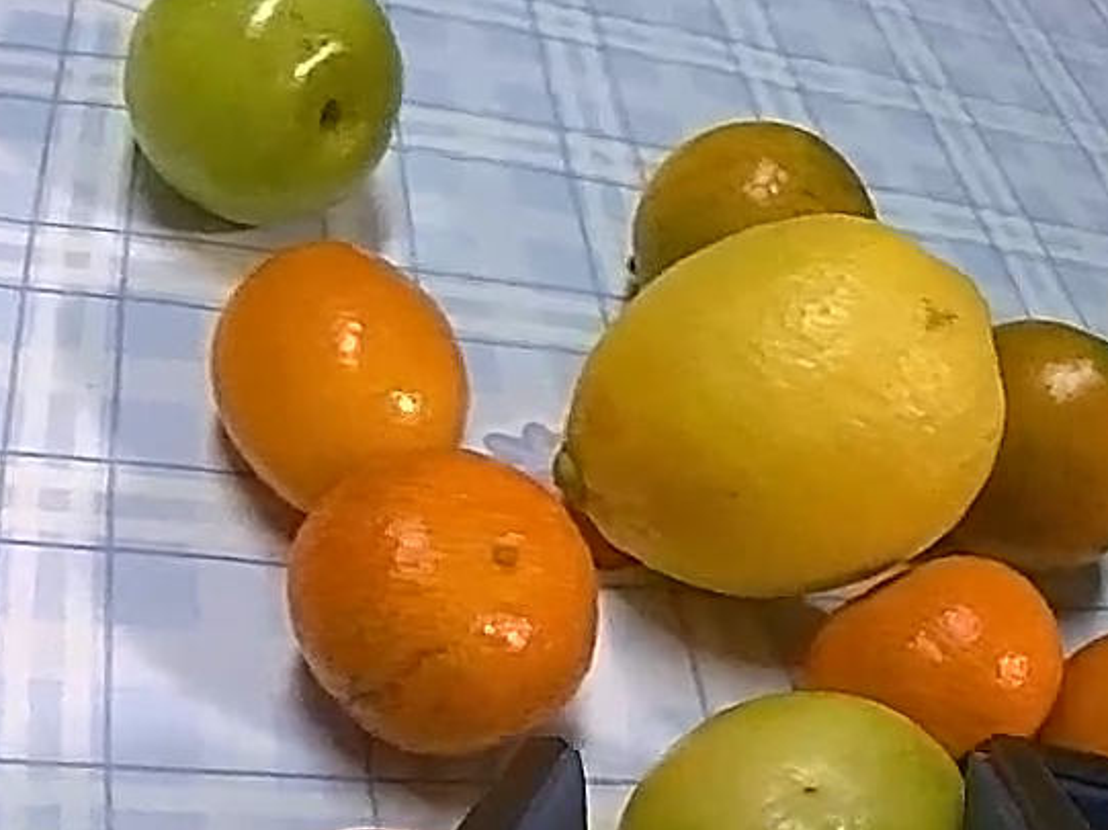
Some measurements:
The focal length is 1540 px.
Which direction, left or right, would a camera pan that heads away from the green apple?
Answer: right
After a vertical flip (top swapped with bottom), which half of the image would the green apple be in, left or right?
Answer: left
